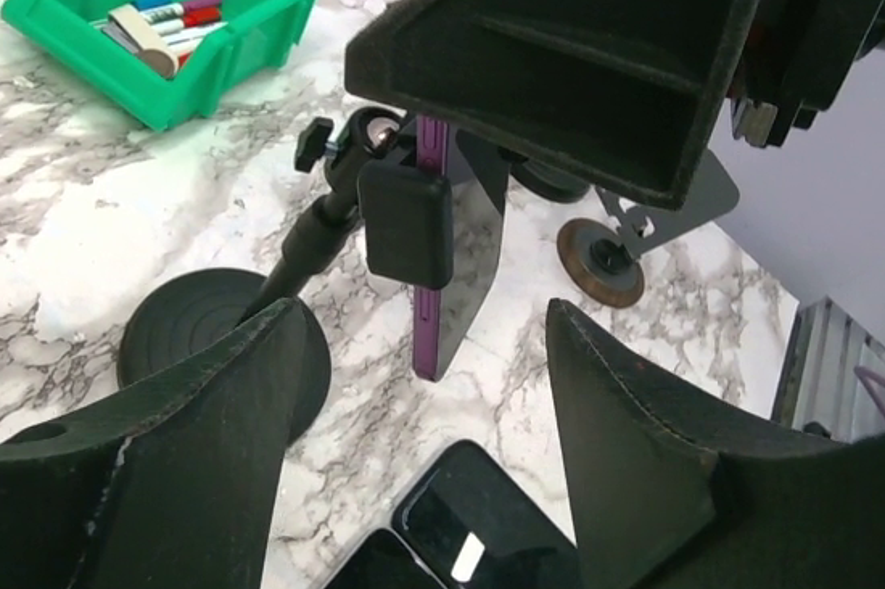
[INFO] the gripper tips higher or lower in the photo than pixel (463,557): higher
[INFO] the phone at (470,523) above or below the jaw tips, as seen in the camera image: below
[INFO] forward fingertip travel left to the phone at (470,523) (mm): 21
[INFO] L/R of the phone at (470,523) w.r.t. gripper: right
